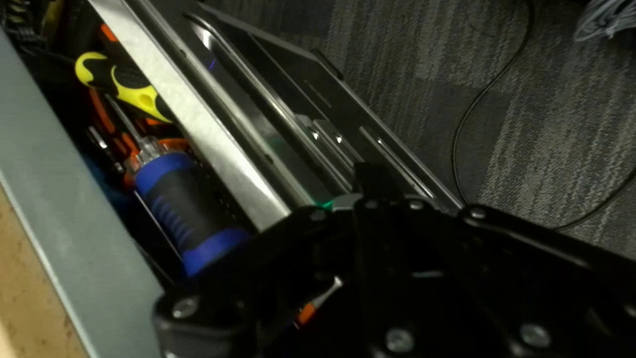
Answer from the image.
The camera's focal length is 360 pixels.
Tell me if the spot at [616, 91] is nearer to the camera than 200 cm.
yes
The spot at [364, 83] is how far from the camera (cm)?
110.8 cm
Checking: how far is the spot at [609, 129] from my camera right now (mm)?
828 mm
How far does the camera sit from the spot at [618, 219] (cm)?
83.2 cm
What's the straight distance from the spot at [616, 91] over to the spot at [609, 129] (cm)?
8.4 cm
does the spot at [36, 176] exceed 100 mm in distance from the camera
yes
